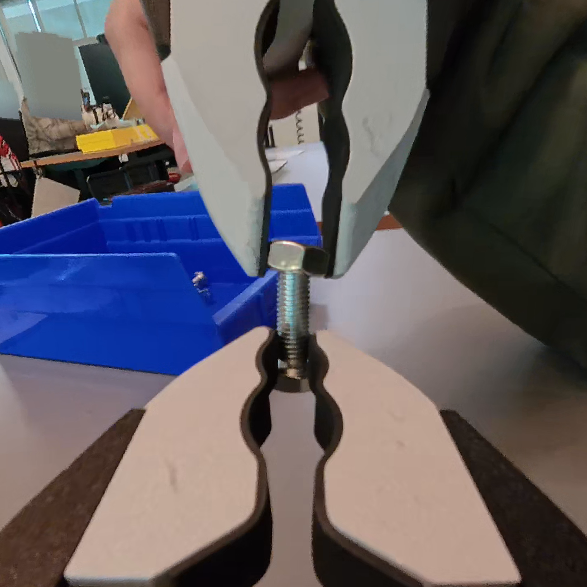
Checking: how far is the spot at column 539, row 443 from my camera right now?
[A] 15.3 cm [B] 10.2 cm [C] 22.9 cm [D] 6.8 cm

C

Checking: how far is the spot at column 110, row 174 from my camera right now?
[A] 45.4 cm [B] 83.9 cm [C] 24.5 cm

B

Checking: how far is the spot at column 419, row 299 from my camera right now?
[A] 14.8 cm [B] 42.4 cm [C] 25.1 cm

B

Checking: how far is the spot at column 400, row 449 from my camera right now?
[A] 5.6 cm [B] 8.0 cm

B

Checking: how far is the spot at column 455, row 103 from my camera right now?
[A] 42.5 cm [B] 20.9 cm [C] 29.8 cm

B

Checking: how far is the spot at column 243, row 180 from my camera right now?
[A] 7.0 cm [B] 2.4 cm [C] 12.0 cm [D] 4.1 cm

C

